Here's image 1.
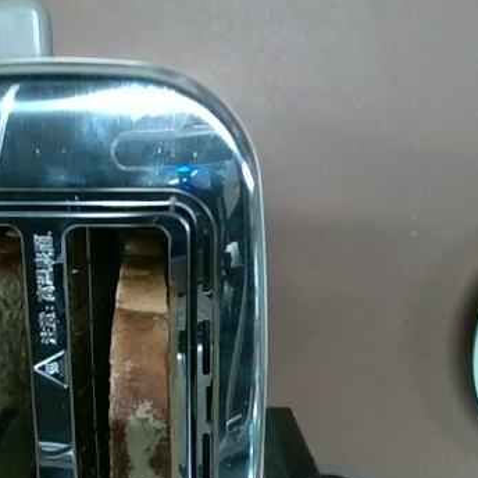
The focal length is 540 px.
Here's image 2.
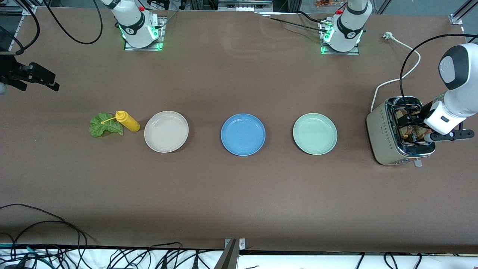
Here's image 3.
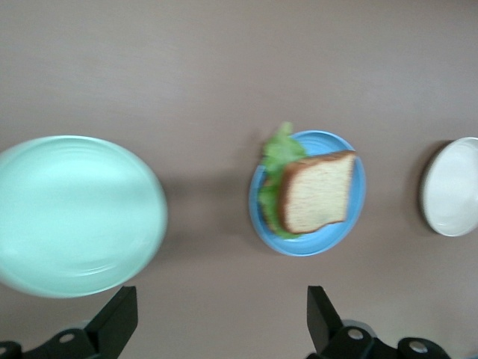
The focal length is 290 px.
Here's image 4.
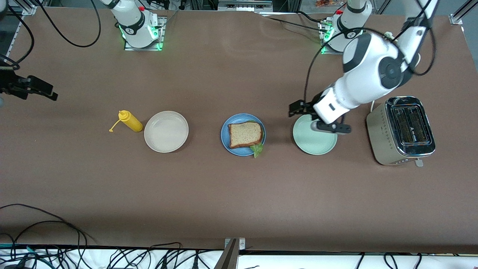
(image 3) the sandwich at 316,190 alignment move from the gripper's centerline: right 11.6 cm / up 2.9 cm
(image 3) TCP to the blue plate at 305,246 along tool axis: 30.7 cm
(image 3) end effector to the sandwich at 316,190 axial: 24.8 cm
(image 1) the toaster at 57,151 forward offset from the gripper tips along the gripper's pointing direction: 2.1 cm
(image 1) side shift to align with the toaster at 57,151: left 3.0 cm
